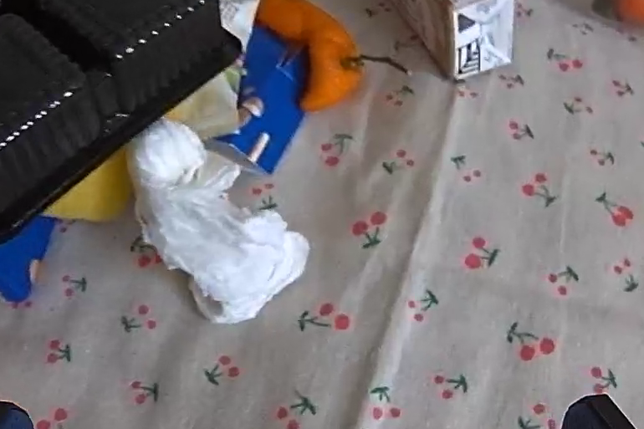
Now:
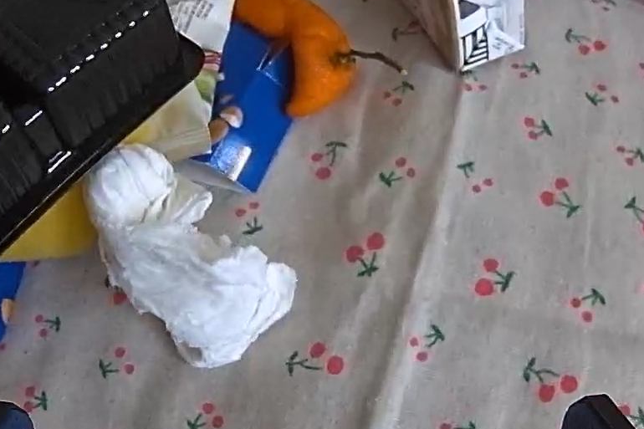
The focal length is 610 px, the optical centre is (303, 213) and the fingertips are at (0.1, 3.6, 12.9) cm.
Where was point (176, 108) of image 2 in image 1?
[207, 94]
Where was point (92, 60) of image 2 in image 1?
[156, 35]
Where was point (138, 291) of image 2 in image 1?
[170, 247]
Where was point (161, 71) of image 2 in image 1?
[207, 54]
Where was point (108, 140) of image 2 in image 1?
[157, 109]
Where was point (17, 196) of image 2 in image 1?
[79, 147]
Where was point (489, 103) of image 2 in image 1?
[479, 107]
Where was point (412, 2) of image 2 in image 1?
[414, 17]
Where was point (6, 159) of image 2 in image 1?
[75, 113]
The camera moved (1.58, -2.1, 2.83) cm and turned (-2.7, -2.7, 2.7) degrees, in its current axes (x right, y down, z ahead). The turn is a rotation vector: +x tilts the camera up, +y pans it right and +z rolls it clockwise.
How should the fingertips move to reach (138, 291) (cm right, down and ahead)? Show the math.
Match in image 1: (170, 247)
Lens distortion: small
Without the rotation = (170, 247) rotated by (2.7, 2.7, -2.7) degrees = (201, 224)
Parallax in y = 224 - 291 = -67 px
Pixels from centre = 224 - 213 = 11 px
Depth = (focal length * move down - pixels from centre * move ahead) / parallax = (610 * (-2.1) - 11 * 2.83) / (-67) = (-1281 - 31.13) / (-67) = -1312.13 / (-67) = 19.6 cm
Right of the camera: about -5.5 cm
Down from the camera: about 2.6 cm
From the fingertips = (right, down, depth) - fingertips = (-5.5, 2.6, 19.6) - (0.1, 3.6, 12.9) = (-5.6, -1.0, 6.7) cm
If I closed now, would that point be between the fingertips? no
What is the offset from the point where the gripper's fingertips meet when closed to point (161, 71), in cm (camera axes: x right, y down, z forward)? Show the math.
Match in image 1: (207, 54)
Lens distortion: small
Without the rotation = (207, 54) rotated by (2.7, 2.7, -2.7) degrees = (227, 28)
Parallax in x = 227 - 161 = 66 px
Pixels from centre = 227 - 303 = -76 px
Depth = (focal length * move right - pixels from centre * move ahead) / parallax = (610 * 1.58 - (-76) * 2.83) / 66 = (963.8 - (-215.08)) / 66 = 1178.88 / 66 = 17.9 cm
Right of the camera: about -4.3 cm
Down from the camera: about -4.3 cm
From the fingertips = (right, down, depth) - fingertips = (-4.3, -4.3, 17.9) - (0.1, 3.6, 12.9) = (-4.4, -7.9, 5.0) cm
If I closed now, would that point be between the fingertips? no
